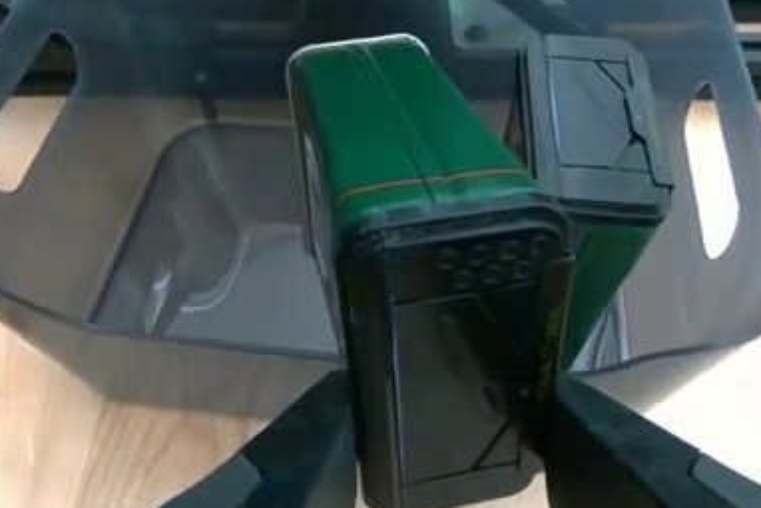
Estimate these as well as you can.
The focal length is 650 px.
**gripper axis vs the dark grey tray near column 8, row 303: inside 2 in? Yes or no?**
no

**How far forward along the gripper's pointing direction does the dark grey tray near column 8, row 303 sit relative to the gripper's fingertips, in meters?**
around 0.036 m

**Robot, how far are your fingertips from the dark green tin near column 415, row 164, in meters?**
around 0.043 m

